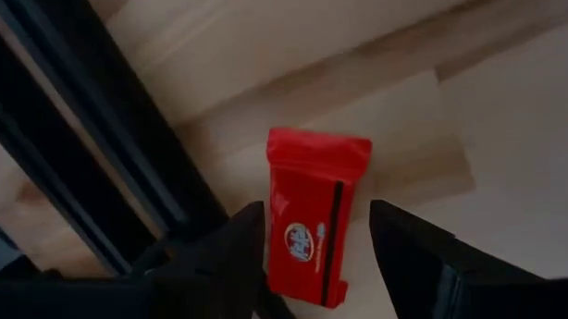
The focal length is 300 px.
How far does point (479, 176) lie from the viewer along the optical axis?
10.0cm

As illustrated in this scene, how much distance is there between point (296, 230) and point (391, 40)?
0.247 feet

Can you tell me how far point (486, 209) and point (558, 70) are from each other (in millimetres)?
48

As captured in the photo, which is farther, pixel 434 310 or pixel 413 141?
pixel 413 141

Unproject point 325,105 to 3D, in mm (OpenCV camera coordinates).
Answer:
(14, -19, 106)

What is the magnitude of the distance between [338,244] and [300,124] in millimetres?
49

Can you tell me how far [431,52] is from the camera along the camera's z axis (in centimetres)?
9.0

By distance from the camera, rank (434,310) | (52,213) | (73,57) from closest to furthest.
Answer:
1. (434,310)
2. (73,57)
3. (52,213)

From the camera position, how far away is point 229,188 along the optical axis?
13.3 centimetres

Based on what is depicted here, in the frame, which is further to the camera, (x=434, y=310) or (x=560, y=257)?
(x=560, y=257)

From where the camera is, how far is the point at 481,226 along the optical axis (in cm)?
10.7

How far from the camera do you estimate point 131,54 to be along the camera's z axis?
12.0 cm

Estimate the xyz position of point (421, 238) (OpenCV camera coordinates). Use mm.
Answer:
(34, 20, 74)

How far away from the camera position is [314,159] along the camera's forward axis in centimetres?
10.8

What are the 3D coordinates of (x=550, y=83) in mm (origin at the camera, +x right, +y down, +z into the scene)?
(76, -22, 84)

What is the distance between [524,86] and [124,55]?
0.461ft

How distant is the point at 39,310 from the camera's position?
3.7cm

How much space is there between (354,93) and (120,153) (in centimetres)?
9.4

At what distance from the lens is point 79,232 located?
0.147 m

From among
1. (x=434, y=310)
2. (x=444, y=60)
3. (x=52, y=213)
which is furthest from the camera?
(x=52, y=213)

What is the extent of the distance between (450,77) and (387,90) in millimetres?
19

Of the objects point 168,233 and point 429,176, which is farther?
point 168,233

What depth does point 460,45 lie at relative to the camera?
0.087 meters
